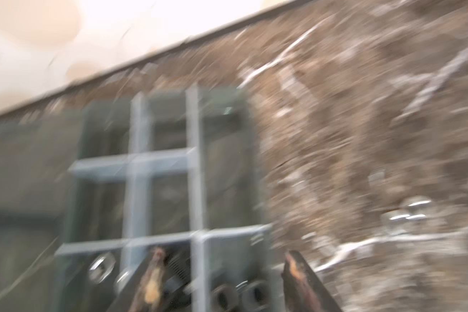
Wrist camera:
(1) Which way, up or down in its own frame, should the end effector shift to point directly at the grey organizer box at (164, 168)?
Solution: Down.
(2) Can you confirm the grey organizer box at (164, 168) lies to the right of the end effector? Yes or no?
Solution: No.
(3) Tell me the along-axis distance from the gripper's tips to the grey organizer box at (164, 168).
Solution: Approx. 17 centimeters.
